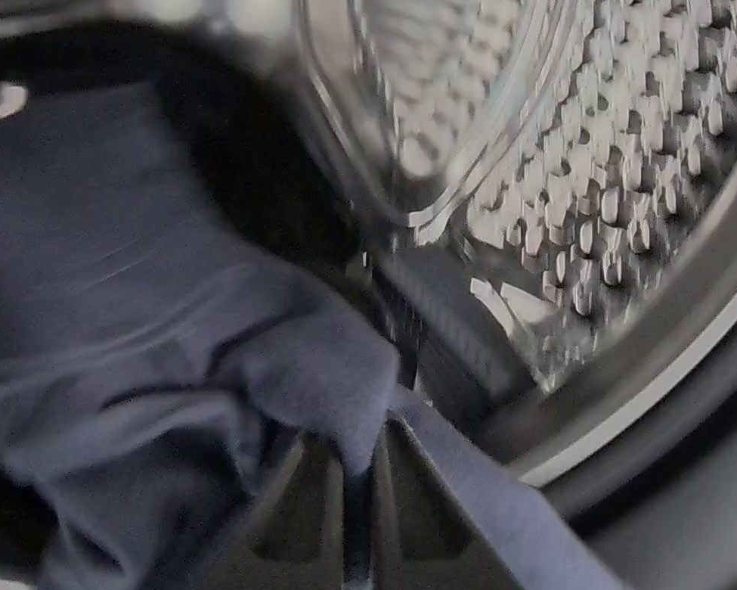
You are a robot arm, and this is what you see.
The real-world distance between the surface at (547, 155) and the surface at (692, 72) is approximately 4.8 inches.
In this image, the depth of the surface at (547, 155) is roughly 10.9 inches.
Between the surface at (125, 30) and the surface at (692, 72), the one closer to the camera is the surface at (125, 30).
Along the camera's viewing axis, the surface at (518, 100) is 11.0 inches out.
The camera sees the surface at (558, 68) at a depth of 10.1 inches.
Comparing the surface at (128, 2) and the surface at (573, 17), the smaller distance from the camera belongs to the surface at (128, 2).
